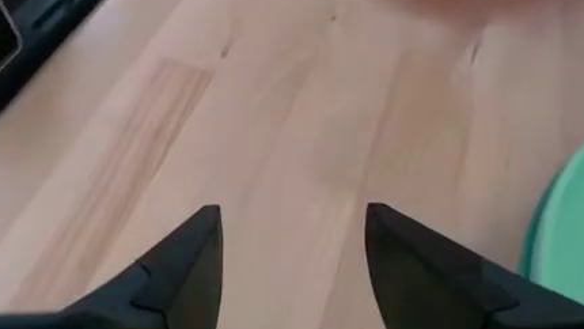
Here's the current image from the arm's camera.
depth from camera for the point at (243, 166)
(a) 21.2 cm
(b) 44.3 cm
(a) 21.2 cm
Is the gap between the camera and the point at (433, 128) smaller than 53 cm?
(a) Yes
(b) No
(a) Yes
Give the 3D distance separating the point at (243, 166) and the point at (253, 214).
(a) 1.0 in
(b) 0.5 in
(a) 1.0 in
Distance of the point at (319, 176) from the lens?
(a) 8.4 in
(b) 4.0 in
(a) 8.4 in
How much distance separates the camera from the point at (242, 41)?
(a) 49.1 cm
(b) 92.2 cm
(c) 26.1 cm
(c) 26.1 cm
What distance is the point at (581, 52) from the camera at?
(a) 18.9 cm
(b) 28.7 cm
(b) 28.7 cm
